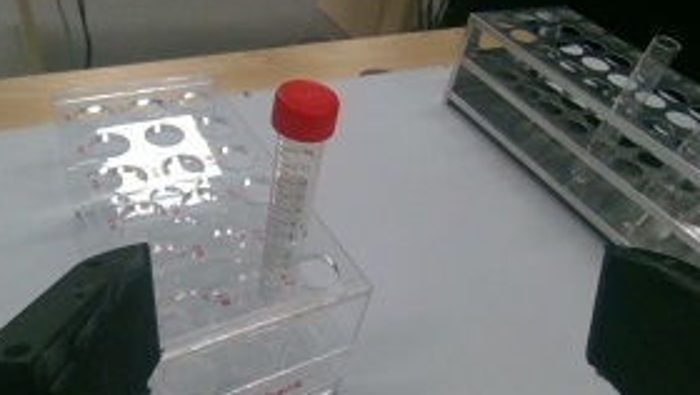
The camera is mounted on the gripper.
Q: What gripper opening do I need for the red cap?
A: around 0.8 in
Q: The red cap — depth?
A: around 6.7 in
